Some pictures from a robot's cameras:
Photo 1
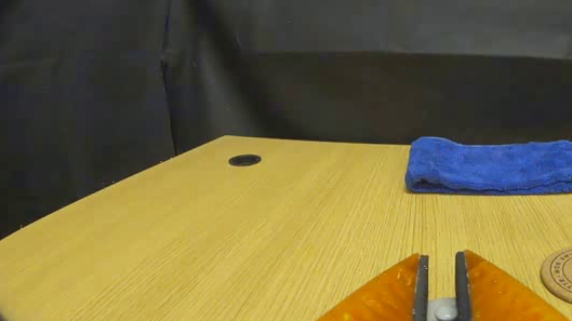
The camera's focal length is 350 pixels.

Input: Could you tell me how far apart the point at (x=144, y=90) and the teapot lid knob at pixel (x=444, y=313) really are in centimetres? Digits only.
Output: 81.1
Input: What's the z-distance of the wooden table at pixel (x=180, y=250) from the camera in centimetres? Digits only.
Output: 31.1
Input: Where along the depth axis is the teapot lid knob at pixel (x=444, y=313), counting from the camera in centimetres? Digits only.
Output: 9.4
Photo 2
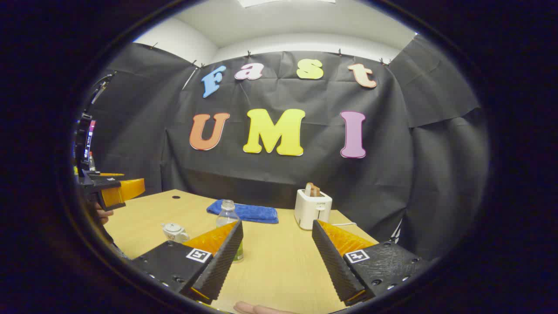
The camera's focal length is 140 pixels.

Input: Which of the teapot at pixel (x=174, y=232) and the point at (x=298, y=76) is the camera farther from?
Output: point at (x=298, y=76)
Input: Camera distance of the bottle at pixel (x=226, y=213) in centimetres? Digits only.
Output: 27.5
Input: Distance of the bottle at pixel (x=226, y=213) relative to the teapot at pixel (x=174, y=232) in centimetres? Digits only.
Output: 20.2
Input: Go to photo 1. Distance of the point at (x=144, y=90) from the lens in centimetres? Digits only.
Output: 76.5
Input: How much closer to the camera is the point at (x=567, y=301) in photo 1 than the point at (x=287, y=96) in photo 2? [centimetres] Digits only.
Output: 67.4
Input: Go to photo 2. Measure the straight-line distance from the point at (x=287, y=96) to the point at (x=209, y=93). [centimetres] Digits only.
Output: 69.6
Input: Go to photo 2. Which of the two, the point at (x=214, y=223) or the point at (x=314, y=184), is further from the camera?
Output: point at (x=314, y=184)
